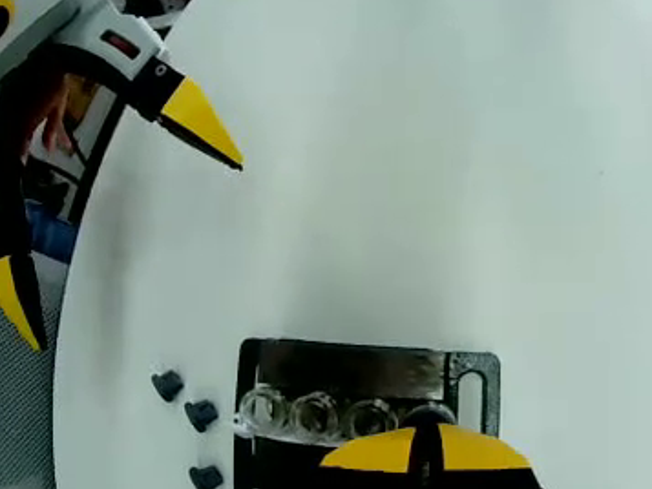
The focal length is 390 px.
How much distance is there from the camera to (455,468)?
78 mm

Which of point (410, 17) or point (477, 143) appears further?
point (410, 17)

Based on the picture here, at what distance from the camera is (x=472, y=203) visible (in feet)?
0.684

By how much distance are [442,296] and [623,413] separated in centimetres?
12.2

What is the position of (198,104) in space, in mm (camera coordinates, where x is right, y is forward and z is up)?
(-61, 162, 62)

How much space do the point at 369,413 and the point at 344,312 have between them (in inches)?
2.82

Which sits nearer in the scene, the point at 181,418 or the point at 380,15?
the point at 181,418

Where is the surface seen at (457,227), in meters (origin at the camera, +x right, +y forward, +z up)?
(0.073, 0.206, 0.010)

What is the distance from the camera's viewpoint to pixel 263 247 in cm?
23.2

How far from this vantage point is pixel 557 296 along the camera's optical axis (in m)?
0.178

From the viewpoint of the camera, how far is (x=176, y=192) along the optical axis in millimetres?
266

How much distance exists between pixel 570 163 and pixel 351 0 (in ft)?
0.787

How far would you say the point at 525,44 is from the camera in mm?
242

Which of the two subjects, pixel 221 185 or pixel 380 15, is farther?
pixel 380 15

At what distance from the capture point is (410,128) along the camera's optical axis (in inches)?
9.30

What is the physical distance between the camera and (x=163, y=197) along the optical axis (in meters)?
0.267

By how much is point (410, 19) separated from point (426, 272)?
0.216 metres

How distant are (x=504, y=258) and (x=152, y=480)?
0.849ft

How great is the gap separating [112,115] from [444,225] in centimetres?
152.6

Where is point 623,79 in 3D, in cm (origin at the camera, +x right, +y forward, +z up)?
(22.0, 21.2, 13.2)

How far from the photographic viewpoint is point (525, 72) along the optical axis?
0.233 m
